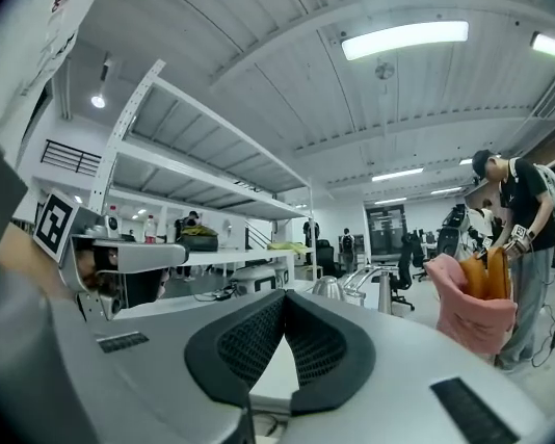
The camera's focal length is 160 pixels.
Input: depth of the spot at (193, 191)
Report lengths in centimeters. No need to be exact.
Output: 103 cm.
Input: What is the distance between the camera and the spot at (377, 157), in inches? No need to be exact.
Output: 115 in.
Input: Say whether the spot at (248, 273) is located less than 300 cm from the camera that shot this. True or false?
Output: True.
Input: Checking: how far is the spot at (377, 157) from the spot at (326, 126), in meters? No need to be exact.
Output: 1.64 m.
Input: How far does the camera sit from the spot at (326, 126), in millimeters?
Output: 2173 mm.
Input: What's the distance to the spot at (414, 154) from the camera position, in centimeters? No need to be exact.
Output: 259 cm.
